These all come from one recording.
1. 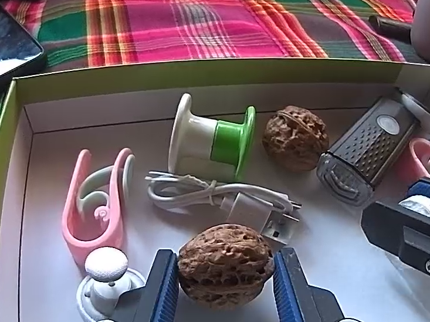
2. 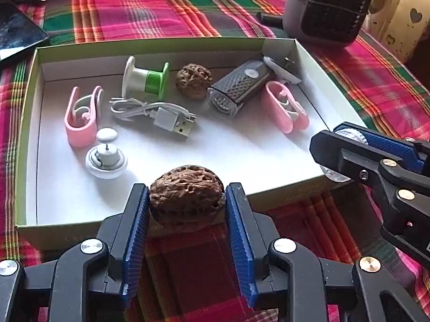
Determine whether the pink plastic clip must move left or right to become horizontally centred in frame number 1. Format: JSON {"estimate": "right"}
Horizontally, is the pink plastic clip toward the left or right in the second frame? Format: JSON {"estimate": "right"}
